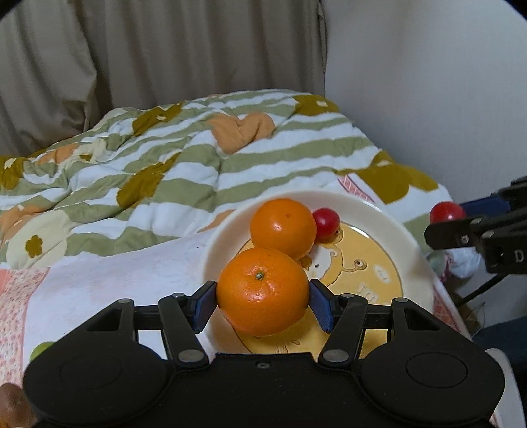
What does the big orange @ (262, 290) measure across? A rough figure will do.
It measures about 5 centimeters.

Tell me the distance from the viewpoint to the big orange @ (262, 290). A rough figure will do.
13 centimeters from the camera.

